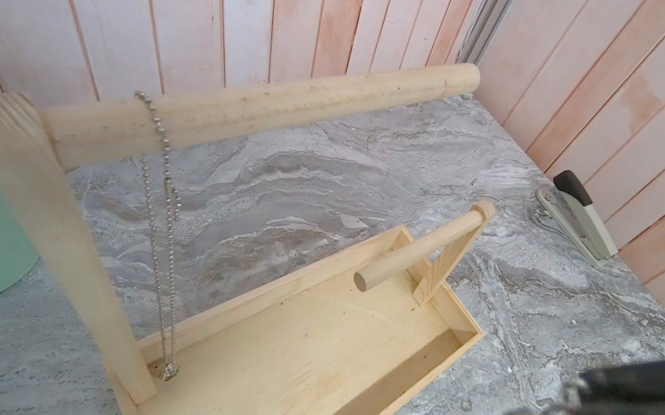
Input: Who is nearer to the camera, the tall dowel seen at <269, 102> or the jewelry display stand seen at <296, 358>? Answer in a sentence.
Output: Looking at the tall dowel seen at <269, 102> and the jewelry display stand seen at <296, 358>, what sits nearer the lens is the tall dowel.
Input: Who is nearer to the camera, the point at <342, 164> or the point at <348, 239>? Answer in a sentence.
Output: Looking at the point at <342, 164> and the point at <348, 239>, what sits nearer the lens is the point at <348, 239>.
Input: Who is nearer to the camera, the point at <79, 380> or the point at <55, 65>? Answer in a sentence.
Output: Looking at the point at <79, 380> and the point at <55, 65>, what sits nearer the lens is the point at <79, 380>.
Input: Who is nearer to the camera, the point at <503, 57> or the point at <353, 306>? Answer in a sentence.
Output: Looking at the point at <503, 57> and the point at <353, 306>, what sits nearer the lens is the point at <353, 306>.
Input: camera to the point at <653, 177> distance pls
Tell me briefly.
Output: The depth of the point at <653, 177> is 20.4 in.
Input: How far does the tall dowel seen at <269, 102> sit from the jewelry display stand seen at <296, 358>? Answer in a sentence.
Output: The real-world distance between the jewelry display stand seen at <296, 358> and the tall dowel seen at <269, 102> is approximately 9.7 in.
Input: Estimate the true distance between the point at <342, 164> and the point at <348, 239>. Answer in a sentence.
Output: Measured in 3D, the distance from the point at <342, 164> to the point at <348, 239> is 4.6 in.
